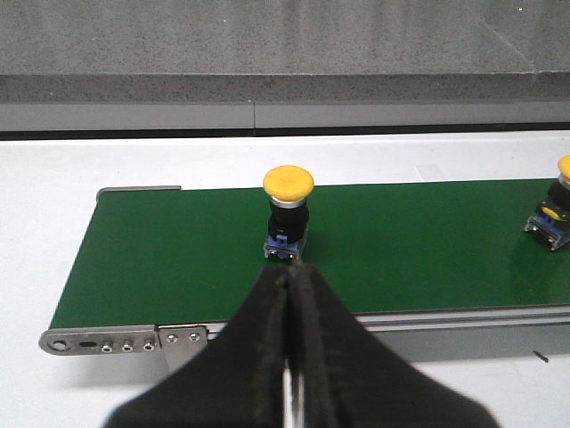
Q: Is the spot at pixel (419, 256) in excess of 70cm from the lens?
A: No
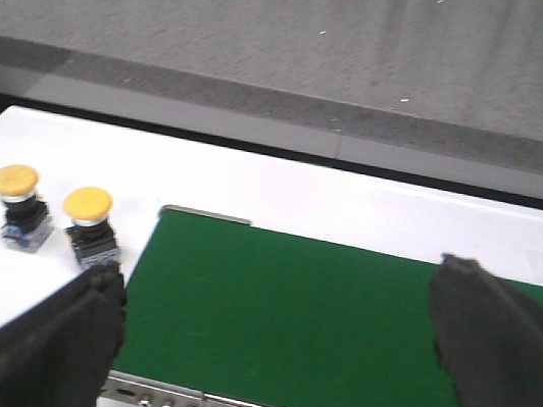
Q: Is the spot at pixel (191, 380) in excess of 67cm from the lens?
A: No
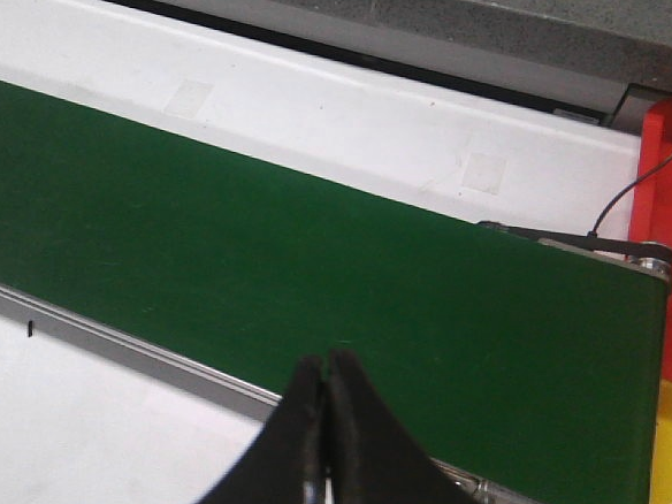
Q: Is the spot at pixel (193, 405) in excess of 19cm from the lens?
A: Yes
